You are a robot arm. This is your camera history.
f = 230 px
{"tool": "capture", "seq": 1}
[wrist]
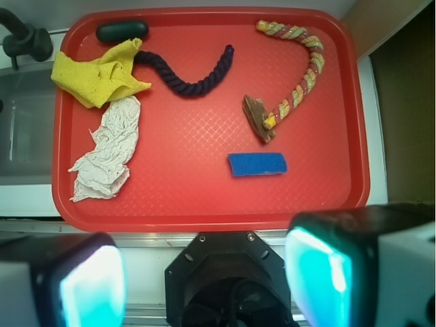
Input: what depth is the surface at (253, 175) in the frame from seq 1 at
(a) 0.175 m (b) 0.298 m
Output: (b)
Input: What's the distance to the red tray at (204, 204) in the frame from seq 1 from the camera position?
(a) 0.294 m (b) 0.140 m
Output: (a)
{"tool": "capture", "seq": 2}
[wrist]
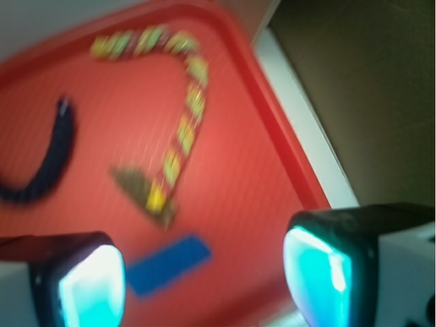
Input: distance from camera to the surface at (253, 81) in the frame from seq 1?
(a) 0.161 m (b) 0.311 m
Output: (b)
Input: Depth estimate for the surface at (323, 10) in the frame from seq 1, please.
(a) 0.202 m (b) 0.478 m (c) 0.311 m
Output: (c)
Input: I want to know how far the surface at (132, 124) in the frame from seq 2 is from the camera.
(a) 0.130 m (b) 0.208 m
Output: (b)
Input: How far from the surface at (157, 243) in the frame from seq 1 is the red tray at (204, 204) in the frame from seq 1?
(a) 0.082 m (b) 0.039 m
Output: (a)
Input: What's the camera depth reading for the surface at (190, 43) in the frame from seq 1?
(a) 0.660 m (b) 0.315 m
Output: (b)
